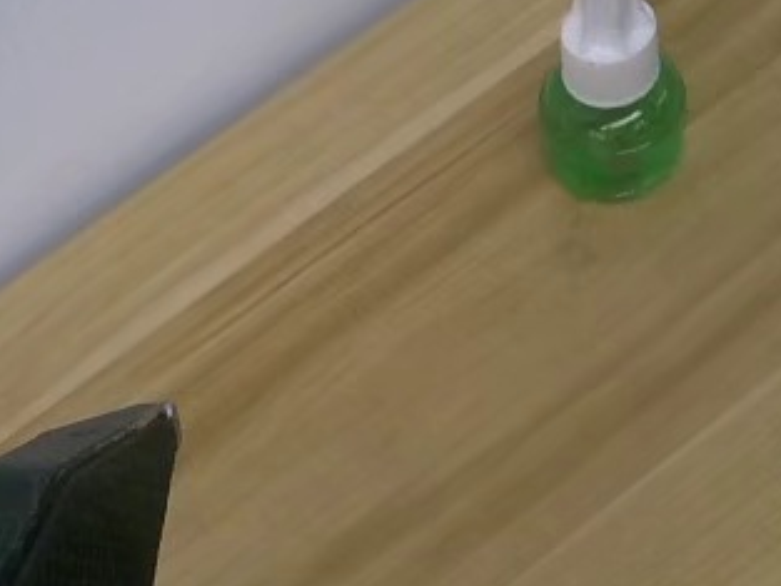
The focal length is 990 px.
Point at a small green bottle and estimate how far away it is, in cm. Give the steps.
Position in the image: (617, 98)
Endpoints: (550, 76), (679, 76)
Size in the image = 679 − 550 = 129 px
Real size ≈ 3.9 cm
Depth = focal length × real size ÷ size in the image = 990 × 3.9 ÷ 129 = 29.9 cm
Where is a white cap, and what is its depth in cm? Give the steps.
Position in the image: (612, 26)
Endpoints: (562, 28), (657, 28)
Size in the image = 657 − 562 = 95 px
Real size ≈ 2.5 cm
Depth = focal length × real size ÷ size in the image = 990 × 2.5 ÷ 95 = 26.1 cm
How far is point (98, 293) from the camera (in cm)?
36.2
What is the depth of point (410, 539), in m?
0.295
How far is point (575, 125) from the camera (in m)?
0.290
